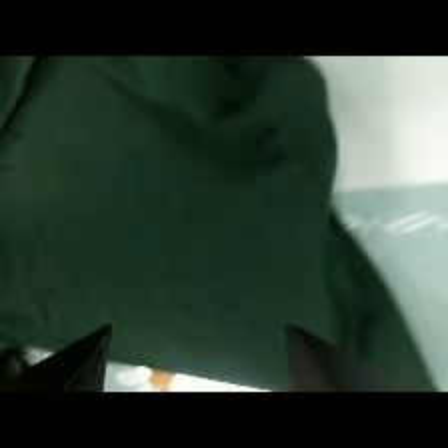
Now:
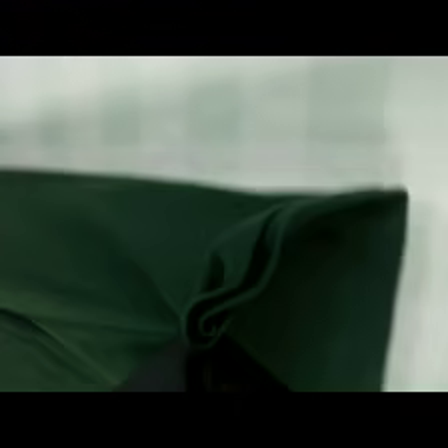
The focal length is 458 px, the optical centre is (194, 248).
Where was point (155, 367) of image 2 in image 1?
on the gripper
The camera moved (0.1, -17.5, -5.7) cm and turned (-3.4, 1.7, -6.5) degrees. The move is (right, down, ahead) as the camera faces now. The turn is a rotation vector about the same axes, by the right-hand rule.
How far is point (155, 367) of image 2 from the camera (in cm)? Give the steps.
Same point in image 1: it moves with the camera, so can't triangulate
Depth ≈ 14.9 cm
